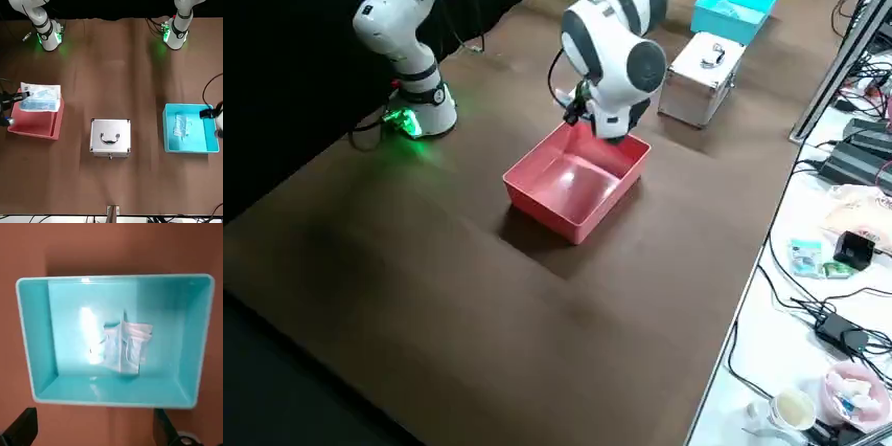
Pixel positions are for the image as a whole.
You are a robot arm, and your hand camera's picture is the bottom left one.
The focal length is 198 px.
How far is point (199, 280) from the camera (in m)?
0.337
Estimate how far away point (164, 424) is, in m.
0.114
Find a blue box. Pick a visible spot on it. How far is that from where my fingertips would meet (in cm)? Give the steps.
Where the fingertips would meet: at (96, 411), depth ≈ 15.6 cm
Blue box: at (36, 355), depth ≈ 40.5 cm
Forward = object depth - fingertip depth = 40.5 - 15.6 = 24.9 cm
Right of the fingertips ≈ -13.7 cm
Down from the fingertips ≈ -3.4 cm
Straight-line distance = √(forward² + right² + down²) = √(24.9² + (-13.7)² + (-3.4)²) = 28.6 cm
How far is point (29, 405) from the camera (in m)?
0.529
